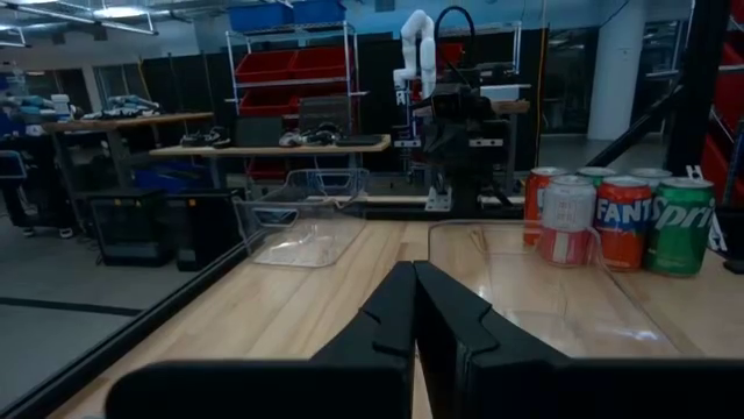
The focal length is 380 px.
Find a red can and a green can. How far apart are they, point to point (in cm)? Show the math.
Red can: pixel (623, 193), depth ≈ 48.4 cm
Green can: pixel (682, 210), depth ≈ 46.5 cm
Gap across the image ≈ 6.6 cm
Depth gap = 48.4 - 46.5 = 1.9 cm
Straight-line distance = sqrt(gap across the image^2 + depth gap^2) = sqrt(6.6^2 + 1.9^2) = 6.9 cm
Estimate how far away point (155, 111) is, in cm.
362.6
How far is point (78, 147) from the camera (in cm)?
327.1
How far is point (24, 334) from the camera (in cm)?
200.0
